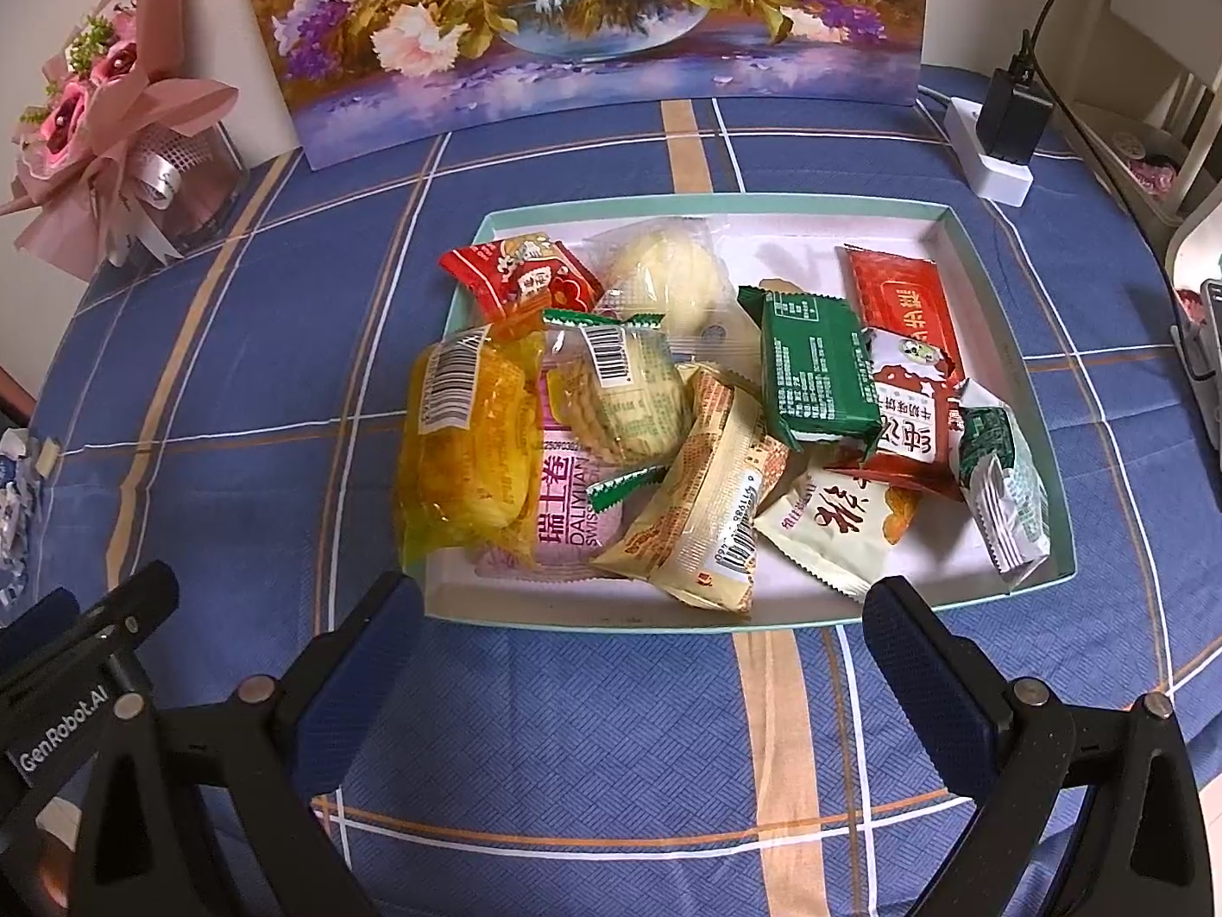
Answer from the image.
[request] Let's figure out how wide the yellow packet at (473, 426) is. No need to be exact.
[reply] 53mm
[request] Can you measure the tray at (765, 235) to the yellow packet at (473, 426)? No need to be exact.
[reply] 216mm
